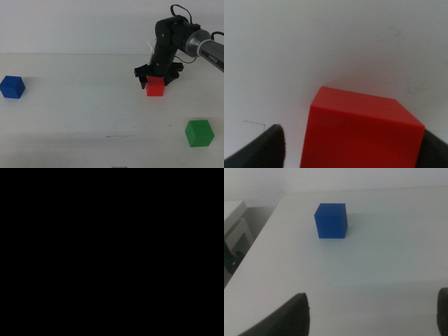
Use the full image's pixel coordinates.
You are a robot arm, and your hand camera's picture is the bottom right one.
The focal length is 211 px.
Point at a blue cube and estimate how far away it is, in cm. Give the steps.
Position in the image: (331, 221)
Edge pixels: (330, 203), (330, 238)
Size in the image = 238 - 203 = 35 px
Physical size ≈ 6.5 cm
Depth = focal length · physical size / size in the image = 211 · 6.5 / 35 = 39.2 cm
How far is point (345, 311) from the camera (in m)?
0.265
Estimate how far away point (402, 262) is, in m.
0.338
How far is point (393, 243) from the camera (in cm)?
38.3
